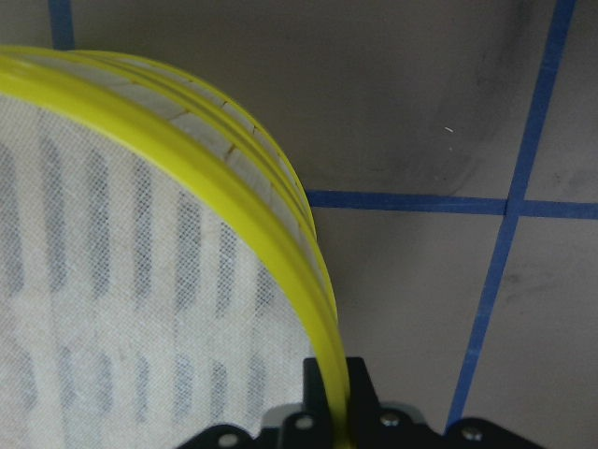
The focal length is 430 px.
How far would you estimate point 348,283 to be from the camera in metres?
0.265

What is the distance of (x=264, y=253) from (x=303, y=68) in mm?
139

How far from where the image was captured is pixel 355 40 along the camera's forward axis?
21.3 centimetres

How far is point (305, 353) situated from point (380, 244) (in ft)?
0.385

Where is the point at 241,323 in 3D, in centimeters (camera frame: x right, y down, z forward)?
(-2.2, 3.6, 15.2)

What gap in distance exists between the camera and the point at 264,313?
0.151 m

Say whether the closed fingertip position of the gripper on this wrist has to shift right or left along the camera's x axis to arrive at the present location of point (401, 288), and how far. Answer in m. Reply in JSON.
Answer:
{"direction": "right", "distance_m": 0.049}

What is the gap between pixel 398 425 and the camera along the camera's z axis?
4.34 inches

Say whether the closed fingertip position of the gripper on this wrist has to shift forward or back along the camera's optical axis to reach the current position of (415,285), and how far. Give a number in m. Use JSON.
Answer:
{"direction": "forward", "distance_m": 0.109}

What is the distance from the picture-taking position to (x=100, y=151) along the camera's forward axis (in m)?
0.129

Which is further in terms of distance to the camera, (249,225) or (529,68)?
(529,68)

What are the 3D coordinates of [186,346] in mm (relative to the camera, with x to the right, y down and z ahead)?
(-43, 45, 156)

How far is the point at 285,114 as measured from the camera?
0.737 ft

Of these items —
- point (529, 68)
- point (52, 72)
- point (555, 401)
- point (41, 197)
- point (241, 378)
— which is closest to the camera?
point (52, 72)

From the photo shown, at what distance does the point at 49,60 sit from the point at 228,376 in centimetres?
11.6

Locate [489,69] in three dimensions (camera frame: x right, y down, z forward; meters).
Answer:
(0.095, -0.078, 0.222)

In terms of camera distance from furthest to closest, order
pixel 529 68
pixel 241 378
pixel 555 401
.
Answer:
pixel 555 401
pixel 529 68
pixel 241 378

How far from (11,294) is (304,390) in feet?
0.348

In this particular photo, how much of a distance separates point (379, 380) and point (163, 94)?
24.5 cm

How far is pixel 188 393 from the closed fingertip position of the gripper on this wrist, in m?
0.055

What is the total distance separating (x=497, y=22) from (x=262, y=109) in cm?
12.5

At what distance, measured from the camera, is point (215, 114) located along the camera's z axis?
0.446 feet

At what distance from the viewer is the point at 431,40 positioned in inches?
8.46

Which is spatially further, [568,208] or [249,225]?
[568,208]

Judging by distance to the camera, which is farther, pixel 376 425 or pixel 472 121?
pixel 472 121

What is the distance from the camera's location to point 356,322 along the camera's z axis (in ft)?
0.908

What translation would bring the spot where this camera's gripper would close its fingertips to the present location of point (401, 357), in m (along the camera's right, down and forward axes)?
(0.054, 0.031, 0.130)
